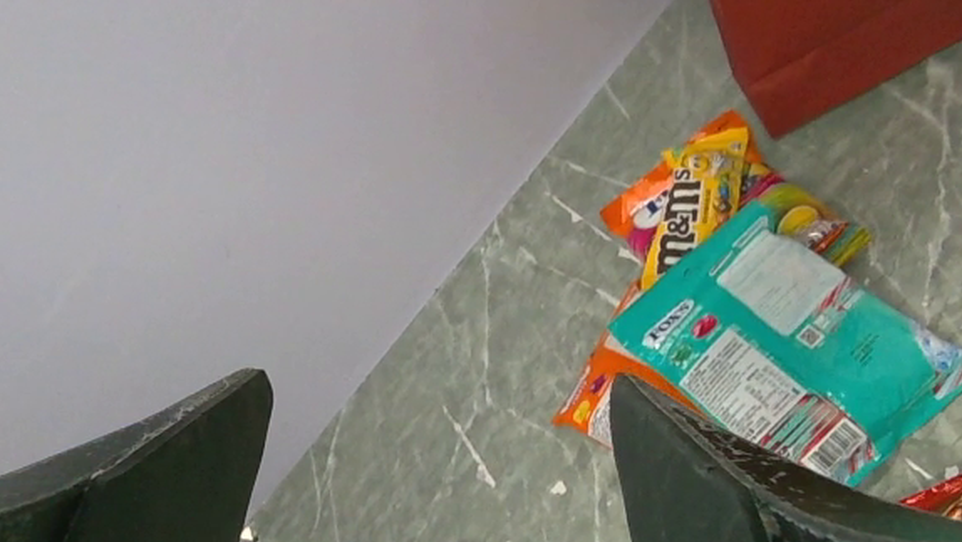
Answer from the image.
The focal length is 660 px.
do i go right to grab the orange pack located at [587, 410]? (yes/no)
Yes.
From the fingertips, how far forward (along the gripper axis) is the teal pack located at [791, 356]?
15.7 cm.
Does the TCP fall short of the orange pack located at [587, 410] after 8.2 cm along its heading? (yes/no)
Yes.
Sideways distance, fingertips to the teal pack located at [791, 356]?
Right by 19.9 cm.
